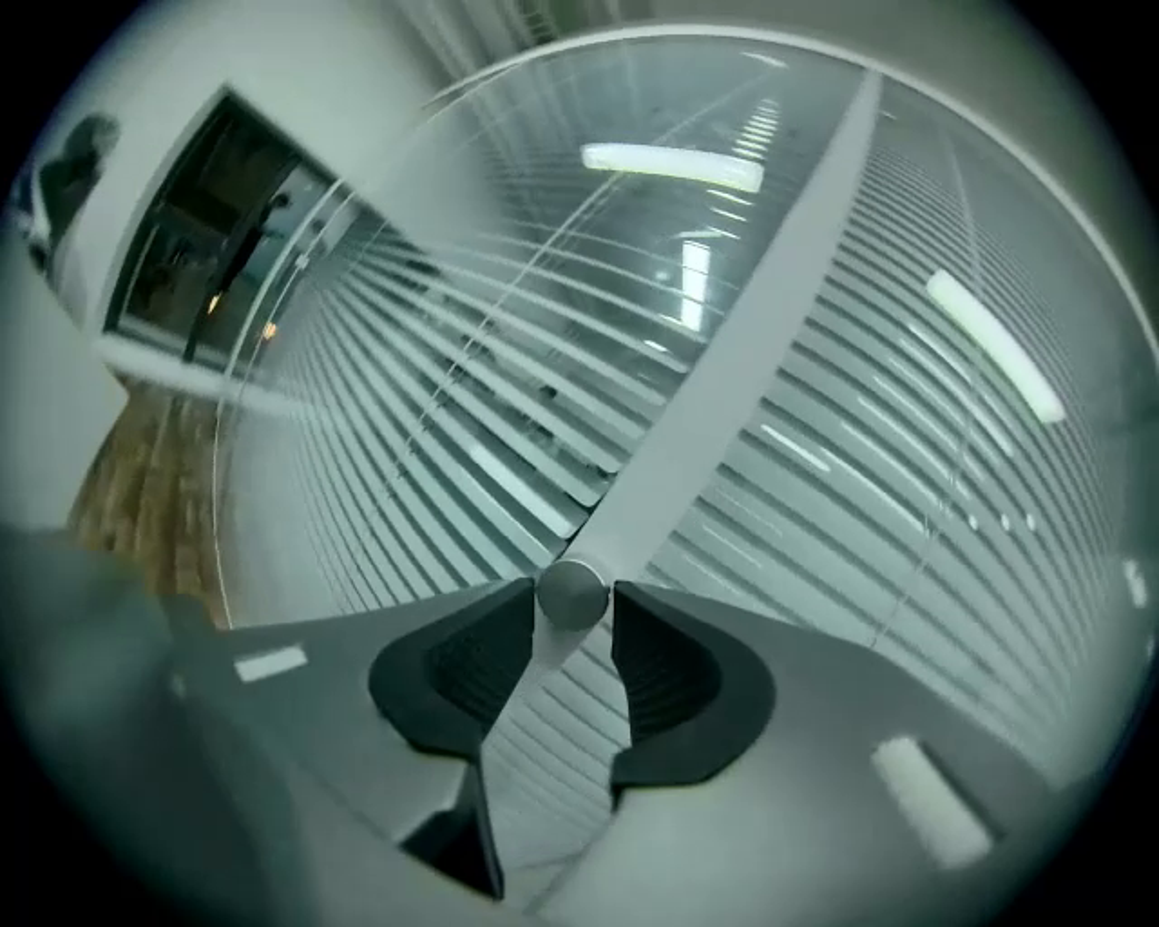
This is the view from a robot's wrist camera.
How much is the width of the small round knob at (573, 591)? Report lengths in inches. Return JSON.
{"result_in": 1.0}
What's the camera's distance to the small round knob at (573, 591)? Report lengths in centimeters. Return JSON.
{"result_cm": 8.9}
